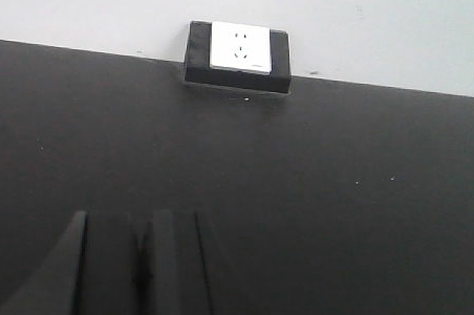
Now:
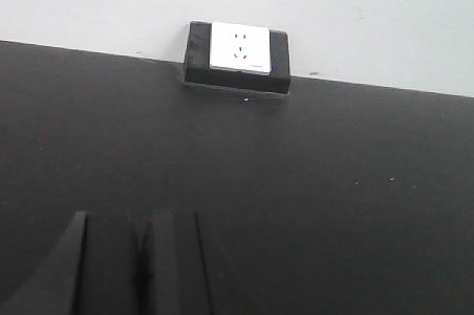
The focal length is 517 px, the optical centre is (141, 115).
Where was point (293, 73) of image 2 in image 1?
[293, 73]
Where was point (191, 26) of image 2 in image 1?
[191, 26]
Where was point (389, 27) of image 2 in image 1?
[390, 27]
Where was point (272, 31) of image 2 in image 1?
[272, 31]
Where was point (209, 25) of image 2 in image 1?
[209, 25]
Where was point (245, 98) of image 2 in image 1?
[246, 98]
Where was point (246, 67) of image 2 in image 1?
[247, 67]
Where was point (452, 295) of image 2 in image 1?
[452, 296]
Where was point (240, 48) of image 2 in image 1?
[241, 48]
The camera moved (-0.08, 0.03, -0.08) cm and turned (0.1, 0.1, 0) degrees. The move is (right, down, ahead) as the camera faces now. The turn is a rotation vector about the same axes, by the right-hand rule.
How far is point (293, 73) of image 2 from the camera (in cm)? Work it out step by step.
Same point in image 1: (293, 73)
Lens distortion: small
With the camera's turn undone = (293, 73) rotated by (-0.1, -0.1, 0) degrees = (292, 74)
Parallax in x = 292 - 293 = -1 px, too small to triangulate
Depth ≈ 81.3 cm
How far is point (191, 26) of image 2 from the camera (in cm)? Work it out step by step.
Same point in image 1: (191, 26)
Lens distortion: small
With the camera's turn undone = (191, 26) rotated by (-0.1, -0.1, 0) degrees = (190, 27)
Parallax in x = 190 - 191 = -1 px, too small to triangulate
Depth ≈ 77.8 cm
